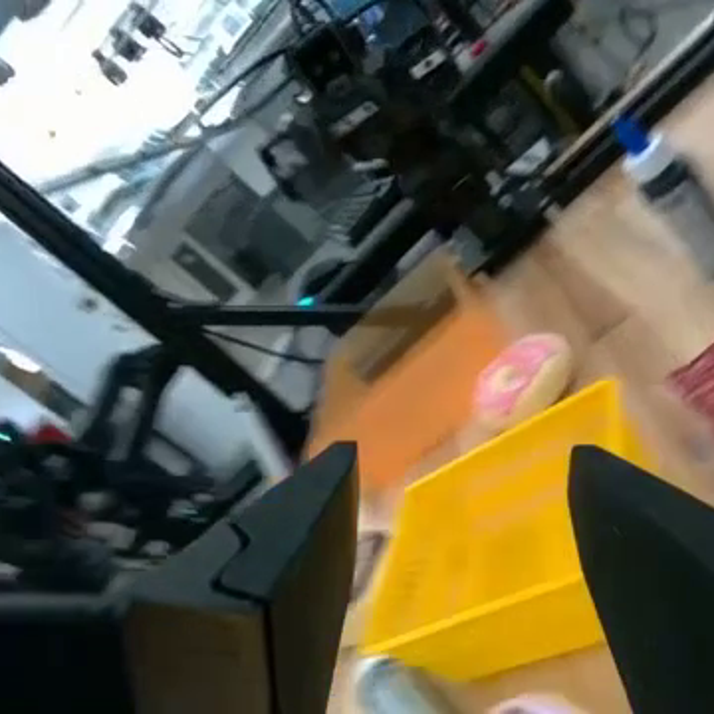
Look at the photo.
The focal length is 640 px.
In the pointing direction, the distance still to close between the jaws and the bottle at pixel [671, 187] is 29.9 cm.
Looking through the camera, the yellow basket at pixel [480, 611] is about 28.3 cm away.
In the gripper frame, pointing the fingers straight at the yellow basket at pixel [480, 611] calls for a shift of 2.2 cm to the right and 14.8 cm down.
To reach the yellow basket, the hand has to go right.
